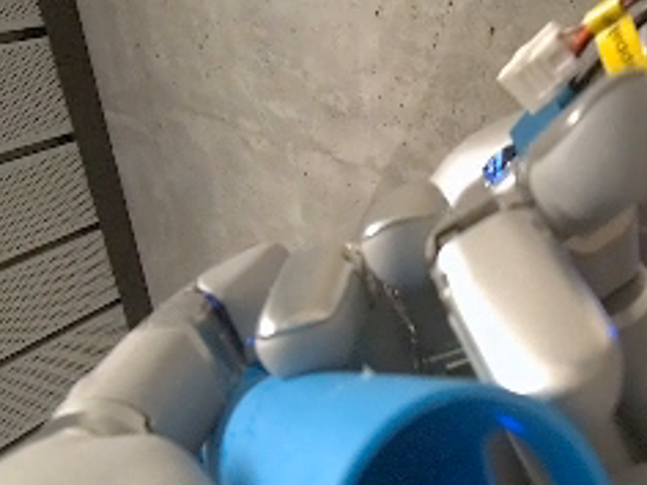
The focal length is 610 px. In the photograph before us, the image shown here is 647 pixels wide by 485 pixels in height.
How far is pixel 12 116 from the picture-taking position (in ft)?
4.54

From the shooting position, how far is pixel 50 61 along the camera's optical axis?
55.89 inches

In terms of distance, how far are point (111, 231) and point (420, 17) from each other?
3.256 ft

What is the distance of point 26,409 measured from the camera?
5.042ft

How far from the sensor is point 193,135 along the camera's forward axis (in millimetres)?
1341

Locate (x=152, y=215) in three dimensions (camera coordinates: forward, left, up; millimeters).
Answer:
(1558, 398, 47)

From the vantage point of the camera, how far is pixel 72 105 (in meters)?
1.47

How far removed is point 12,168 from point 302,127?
66.6 cm

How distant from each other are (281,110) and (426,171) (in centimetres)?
30.7

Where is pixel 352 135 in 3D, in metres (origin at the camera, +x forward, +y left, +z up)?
(1.061, -0.055, 0.157)

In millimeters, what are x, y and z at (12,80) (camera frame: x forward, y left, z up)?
(1368, 600, 276)

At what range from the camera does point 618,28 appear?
0.14 metres

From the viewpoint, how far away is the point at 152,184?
1.51 m

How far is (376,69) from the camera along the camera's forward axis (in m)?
0.98

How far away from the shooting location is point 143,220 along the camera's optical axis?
5.222 ft
